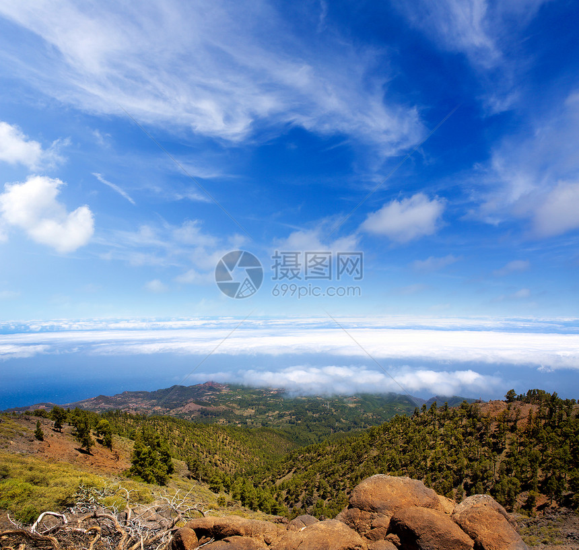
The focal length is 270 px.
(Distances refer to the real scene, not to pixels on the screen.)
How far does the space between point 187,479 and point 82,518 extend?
62125mm

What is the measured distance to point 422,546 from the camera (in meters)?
7.48

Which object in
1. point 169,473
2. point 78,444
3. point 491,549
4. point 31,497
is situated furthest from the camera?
point 169,473

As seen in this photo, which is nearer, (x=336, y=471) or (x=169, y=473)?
(x=169, y=473)

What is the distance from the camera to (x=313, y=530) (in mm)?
7871

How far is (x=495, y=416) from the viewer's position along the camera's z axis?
6662cm

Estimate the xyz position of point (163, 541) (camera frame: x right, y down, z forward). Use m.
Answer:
(-3.94, 8.33, 8.46)

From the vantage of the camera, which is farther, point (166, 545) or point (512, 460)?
point (512, 460)

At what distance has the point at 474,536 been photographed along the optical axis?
25.9ft

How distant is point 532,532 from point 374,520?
33.1 meters

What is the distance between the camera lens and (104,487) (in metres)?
17.0

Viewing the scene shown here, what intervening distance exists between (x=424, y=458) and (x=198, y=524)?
65873 millimetres

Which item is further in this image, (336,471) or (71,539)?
(336,471)

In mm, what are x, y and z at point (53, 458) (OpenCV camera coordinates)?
(-28894, 22423, 33156)

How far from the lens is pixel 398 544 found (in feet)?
26.1

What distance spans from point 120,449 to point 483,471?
224 feet

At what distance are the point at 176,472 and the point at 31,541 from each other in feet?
209

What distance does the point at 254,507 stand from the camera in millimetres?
58781

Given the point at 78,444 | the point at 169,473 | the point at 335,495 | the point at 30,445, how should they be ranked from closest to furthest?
1. the point at 30,445
2. the point at 78,444
3. the point at 169,473
4. the point at 335,495

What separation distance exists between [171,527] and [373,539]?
6.97 meters

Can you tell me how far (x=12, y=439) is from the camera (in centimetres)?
3516

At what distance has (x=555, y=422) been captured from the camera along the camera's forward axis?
55875 millimetres

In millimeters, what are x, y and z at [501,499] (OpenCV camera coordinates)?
(32109, 33998, 41062)
